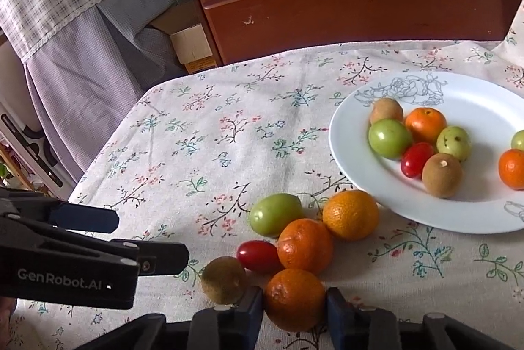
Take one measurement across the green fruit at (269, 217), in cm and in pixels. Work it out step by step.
Real size ≈ 3.5 cm
Endpoints: (253, 230), (297, 197)
Size in the image = √((297 − 253)² + (230 − 197)²) = 55 px
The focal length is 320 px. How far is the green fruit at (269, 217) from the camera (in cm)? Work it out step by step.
Depth = focal length × real size / size in the image = 320 × 3.5 / 55 = 20.4 cm
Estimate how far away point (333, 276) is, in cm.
18.1
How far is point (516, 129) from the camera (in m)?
0.22
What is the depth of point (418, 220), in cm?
17.4
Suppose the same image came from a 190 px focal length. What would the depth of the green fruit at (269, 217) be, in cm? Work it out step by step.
Depth = focal length × real size / size in the image = 190 × 3.5 / 55 = 12.1 cm
